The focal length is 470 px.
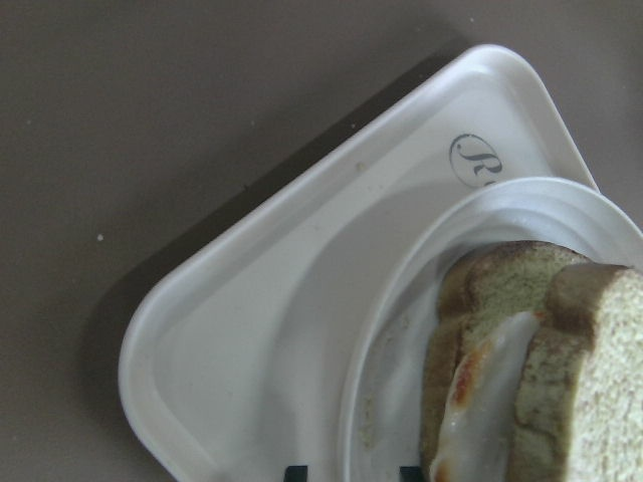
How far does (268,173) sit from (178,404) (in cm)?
8.3

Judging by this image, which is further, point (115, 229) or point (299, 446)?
point (299, 446)

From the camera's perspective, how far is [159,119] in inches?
5.97

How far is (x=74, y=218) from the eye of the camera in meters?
0.14

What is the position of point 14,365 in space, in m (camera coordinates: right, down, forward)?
(-0.085, 0.034, 0.129)

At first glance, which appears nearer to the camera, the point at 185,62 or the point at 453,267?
the point at 185,62

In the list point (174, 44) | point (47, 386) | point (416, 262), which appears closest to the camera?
point (47, 386)

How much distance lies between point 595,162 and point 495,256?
0.436 ft

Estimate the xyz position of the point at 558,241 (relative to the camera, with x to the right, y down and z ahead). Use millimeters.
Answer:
(111, -1, 219)

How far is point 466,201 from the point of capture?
0.19 m

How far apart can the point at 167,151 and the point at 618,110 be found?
0.26 meters

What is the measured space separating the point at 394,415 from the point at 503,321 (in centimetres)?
5.3

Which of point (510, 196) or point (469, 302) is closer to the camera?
point (469, 302)

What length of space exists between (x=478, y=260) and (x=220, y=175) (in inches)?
3.93

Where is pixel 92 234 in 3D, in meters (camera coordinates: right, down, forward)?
(-0.069, -0.003, 0.140)

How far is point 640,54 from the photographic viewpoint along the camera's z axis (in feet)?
0.95

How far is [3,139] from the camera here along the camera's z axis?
0.13 metres

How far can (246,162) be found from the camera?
164mm

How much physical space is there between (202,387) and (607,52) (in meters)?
0.29

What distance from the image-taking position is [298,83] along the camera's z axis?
0.18 metres

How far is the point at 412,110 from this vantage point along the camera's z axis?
193mm

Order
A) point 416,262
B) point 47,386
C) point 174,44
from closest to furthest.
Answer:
point 47,386 < point 174,44 < point 416,262

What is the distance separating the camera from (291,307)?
16.6cm
